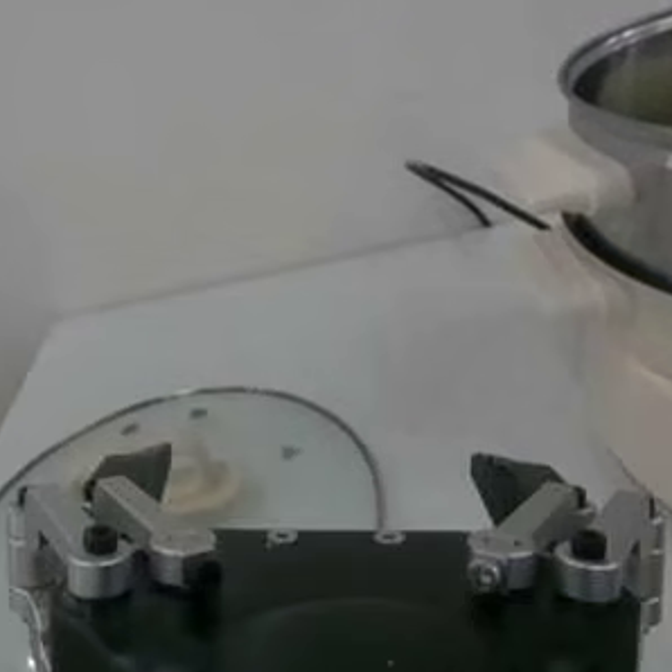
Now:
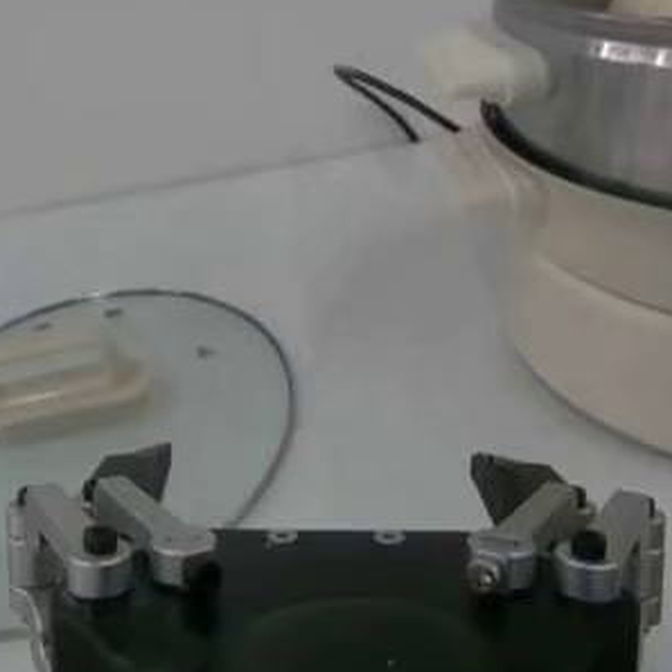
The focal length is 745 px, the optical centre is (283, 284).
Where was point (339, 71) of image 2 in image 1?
[412, 166]
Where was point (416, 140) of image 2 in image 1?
[489, 225]
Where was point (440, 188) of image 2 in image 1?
[519, 275]
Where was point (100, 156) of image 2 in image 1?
[182, 253]
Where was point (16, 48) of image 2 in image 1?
[104, 156]
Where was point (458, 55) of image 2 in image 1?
[536, 167]
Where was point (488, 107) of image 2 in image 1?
[571, 216]
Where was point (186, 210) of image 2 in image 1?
[265, 303]
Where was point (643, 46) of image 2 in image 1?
out of view
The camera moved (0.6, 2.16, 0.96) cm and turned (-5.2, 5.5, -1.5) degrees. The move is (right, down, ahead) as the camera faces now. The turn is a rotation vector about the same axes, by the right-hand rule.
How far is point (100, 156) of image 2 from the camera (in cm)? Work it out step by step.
In image 1: (182, 253)
Lens distortion: small
With the camera's turn undone = (182, 253) rotated by (5.2, -5.5, 1.5) degrees = (109, 180)
Disparity in y = 180 - 156 = 24 px
Pixels from centre = 180 - 284 = -104 px
Depth = (focal length * move down - pixels from centre * move ahead) / disparity = (745 * 2.16 - (-104) * 0.96) / 24 = (1609.2 - (-99.84)) / 24 = 1709.04 / 24 = 71.2 cm
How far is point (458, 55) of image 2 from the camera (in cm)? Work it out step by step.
In image 1: (536, 167)
Lens distortion: small
With the camera's turn undone = (536, 167) rotated by (5.2, -5.5, 1.5) degrees = (466, 106)
Disparity in y = 106 - 55 = 51 px
Pixels from centre = 106 - 284 = -178 px
Depth = (focal length * move down - pixels from centre * move ahead) / disparity = (745 * 2.16 - (-178) * 0.96) / 51 = (1609.2 - (-170.88)) / 51 = 1780.08 / 51 = 34.9 cm
